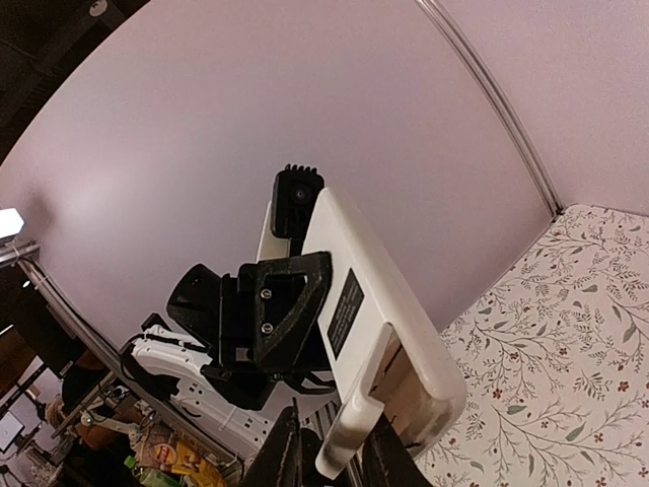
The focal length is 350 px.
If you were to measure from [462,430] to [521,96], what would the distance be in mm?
660

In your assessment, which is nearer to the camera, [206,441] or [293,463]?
[293,463]

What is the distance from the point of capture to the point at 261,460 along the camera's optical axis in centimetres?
6.5

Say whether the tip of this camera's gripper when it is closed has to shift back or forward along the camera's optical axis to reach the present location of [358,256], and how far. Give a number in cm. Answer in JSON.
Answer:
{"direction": "forward", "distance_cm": 3.8}

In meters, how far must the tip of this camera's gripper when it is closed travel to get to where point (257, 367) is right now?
0.107

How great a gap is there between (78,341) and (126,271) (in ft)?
1.062

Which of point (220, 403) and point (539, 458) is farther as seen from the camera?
point (220, 403)

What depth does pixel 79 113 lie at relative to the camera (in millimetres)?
547

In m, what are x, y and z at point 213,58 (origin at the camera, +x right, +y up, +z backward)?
(-0.216, 0.351, -0.578)

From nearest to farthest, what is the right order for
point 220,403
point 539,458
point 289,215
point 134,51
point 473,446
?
point 289,215, point 539,458, point 473,446, point 220,403, point 134,51

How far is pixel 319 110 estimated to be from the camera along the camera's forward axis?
632 mm

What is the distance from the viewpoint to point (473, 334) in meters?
0.627

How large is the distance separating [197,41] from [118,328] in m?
0.614

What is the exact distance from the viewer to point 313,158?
64.8 cm

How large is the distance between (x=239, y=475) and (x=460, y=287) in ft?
2.304

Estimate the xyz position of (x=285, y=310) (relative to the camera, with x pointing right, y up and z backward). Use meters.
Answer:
(-0.023, -0.039, -0.193)

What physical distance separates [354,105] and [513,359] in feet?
1.812

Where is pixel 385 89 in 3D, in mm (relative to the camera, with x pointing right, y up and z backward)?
(120, 304, -645)

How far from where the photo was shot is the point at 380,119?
65.4cm

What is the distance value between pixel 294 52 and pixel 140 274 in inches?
21.07

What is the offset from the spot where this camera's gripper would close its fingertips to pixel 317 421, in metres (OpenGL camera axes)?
(-0.020, -0.360, -0.627)

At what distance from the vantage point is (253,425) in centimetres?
49.1

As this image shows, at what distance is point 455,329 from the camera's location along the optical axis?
0.677 meters

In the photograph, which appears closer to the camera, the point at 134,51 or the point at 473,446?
the point at 473,446

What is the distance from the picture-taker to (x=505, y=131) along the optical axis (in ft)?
2.315

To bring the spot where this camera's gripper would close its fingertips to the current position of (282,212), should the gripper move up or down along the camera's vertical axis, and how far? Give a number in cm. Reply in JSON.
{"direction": "up", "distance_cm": 7.3}

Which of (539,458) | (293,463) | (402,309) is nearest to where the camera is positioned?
(293,463)
